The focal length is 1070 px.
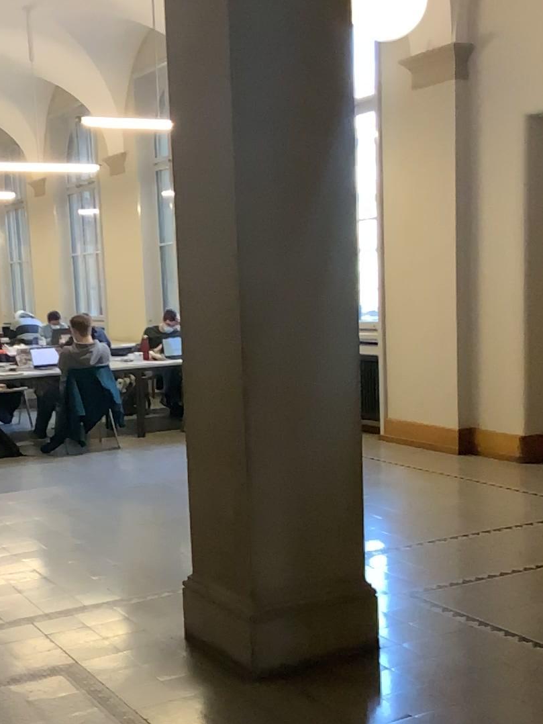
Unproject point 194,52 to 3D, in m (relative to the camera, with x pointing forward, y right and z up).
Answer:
(4.09, -0.29, 1.17)

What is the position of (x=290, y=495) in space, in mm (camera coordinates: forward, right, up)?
(4160, 73, -520)

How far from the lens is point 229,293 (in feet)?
13.4

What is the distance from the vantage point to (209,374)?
414 centimetres

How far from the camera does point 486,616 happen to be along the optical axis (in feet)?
15.2

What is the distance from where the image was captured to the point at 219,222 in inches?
158

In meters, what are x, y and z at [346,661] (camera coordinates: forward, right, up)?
(4.22, 0.30, -1.19)

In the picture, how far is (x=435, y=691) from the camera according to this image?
388cm

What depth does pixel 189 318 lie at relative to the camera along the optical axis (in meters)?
4.14

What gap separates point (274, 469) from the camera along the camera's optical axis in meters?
4.15

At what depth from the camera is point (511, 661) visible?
4.14 m

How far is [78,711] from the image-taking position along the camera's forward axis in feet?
12.4
